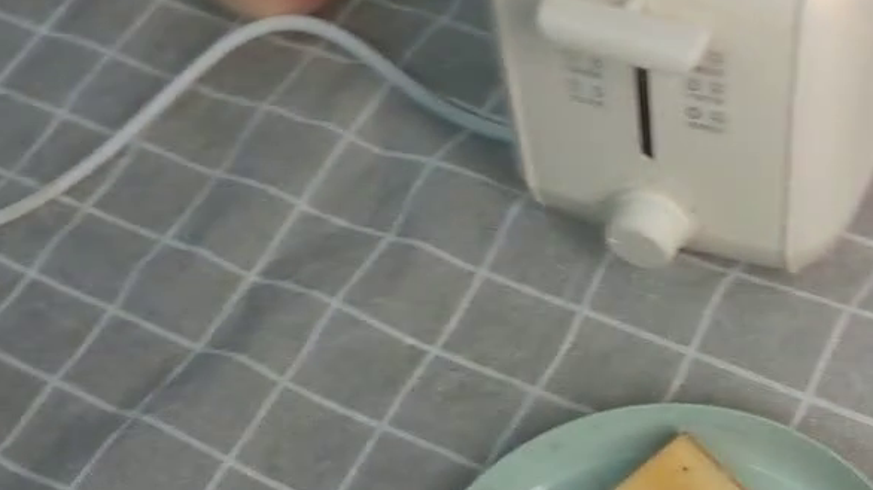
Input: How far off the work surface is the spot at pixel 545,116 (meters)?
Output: approximately 0.082 metres
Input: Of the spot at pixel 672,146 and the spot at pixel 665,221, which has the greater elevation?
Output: the spot at pixel 672,146
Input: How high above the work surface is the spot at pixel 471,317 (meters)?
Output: approximately 0.000 metres
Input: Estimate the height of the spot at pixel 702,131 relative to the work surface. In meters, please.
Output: approximately 0.094 metres
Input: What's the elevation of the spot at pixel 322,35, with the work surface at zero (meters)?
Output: approximately 0.016 metres
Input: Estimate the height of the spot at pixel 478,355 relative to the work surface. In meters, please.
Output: approximately 0.000 metres
